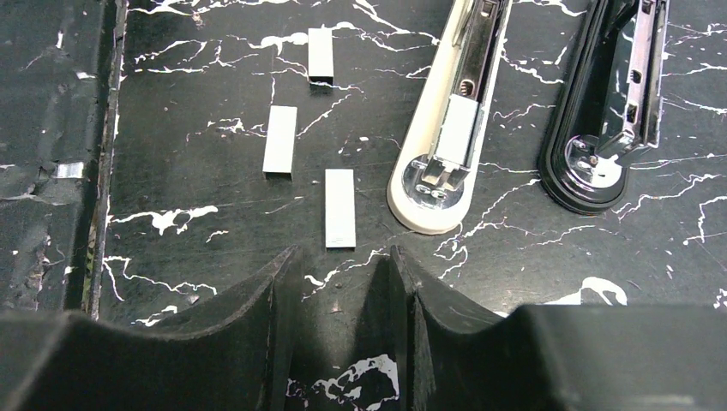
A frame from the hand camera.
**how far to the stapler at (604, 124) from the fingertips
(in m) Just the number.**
0.130

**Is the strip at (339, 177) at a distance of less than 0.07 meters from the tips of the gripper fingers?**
Yes.

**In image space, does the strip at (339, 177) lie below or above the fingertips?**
Above.

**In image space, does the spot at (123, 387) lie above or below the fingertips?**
Below.

